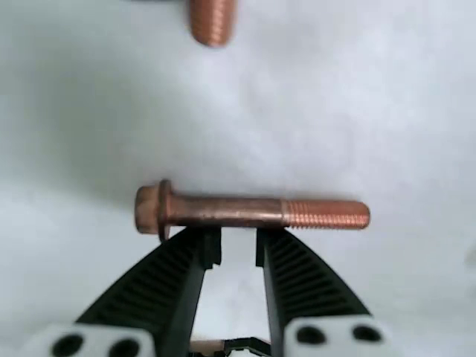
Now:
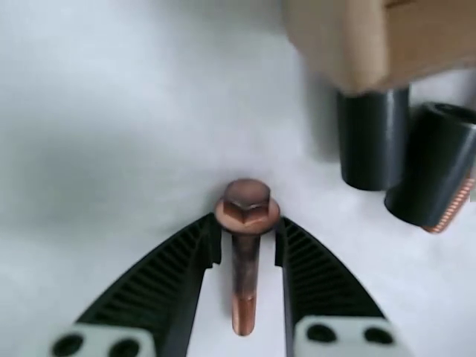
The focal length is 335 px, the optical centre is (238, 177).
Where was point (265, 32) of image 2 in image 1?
out of view
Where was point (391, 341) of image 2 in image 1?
on the gripper
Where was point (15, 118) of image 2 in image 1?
out of view
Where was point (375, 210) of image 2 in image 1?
[157, 26]
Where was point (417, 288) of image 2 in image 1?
[247, 159]
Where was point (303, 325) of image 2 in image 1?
on the gripper
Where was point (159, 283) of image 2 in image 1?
on the gripper
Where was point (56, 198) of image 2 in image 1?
out of view
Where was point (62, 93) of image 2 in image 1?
out of view
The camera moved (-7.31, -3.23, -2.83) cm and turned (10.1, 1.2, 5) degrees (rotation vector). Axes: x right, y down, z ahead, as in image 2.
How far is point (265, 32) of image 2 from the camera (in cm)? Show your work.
In image 1: out of view, so can't triangulate
Depth by eye ≈ 8.7 cm
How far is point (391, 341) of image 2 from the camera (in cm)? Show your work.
In image 1: it moves with the camera, so can't triangulate
Depth by eye ≈ 7.4 cm
